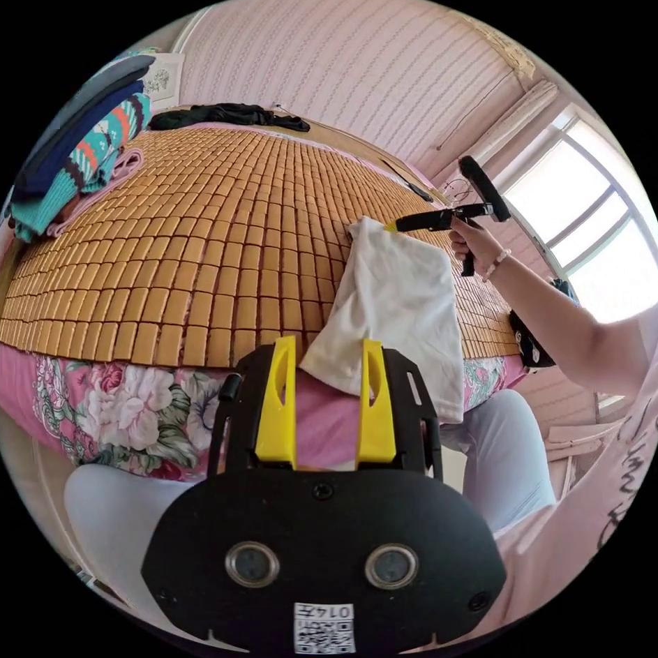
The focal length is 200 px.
farther from camera: point (474, 379) or point (220, 273)? Answer: point (474, 379)
farther from camera: point (255, 260) or point (267, 446)? Answer: point (255, 260)
farther from camera: point (230, 368) or point (327, 208)? Answer: point (327, 208)
